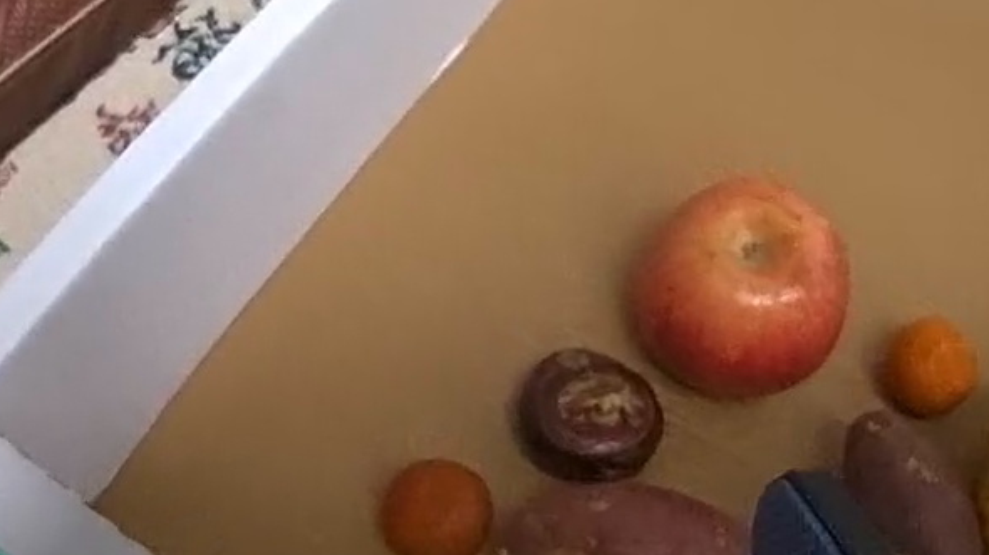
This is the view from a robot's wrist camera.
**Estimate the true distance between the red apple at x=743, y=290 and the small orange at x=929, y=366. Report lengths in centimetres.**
8.0cm

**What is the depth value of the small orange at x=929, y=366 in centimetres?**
29.1cm

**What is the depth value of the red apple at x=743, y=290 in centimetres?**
27.8cm

